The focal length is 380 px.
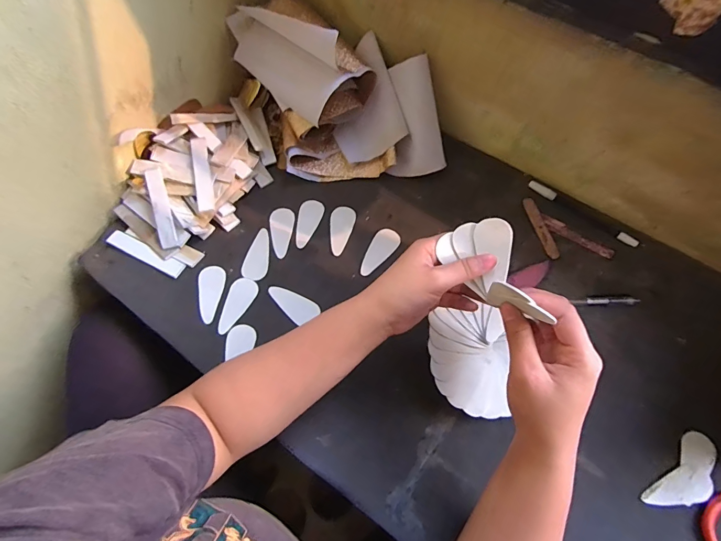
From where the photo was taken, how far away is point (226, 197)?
489 mm

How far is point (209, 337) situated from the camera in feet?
1.432

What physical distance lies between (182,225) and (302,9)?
0.325 metres

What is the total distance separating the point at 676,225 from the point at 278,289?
1.563 feet

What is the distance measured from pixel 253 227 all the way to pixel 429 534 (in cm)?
39.3

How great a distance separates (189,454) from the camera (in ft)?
0.982

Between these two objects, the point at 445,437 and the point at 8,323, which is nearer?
the point at 445,437

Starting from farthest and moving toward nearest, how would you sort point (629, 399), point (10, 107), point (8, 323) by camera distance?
point (8, 323) > point (629, 399) > point (10, 107)

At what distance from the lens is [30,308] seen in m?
0.469

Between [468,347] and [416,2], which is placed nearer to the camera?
[468,347]

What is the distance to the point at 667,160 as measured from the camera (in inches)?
15.39

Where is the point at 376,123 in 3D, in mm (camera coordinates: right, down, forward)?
(21, -196, 501)

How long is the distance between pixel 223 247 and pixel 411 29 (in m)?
0.354

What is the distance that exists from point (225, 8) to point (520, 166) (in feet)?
1.431

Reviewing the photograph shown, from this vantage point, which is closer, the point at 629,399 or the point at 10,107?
the point at 10,107

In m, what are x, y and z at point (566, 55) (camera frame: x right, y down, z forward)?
(0.208, -0.217, 0.381)

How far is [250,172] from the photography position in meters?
0.509

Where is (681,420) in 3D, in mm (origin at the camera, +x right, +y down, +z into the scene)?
(334, 155, 391)

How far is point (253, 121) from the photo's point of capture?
0.541 meters

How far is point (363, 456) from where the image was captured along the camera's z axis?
0.393 m

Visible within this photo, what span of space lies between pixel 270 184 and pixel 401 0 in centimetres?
27.1

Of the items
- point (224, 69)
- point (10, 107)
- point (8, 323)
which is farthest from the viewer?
point (224, 69)

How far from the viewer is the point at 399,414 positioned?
16.24 inches
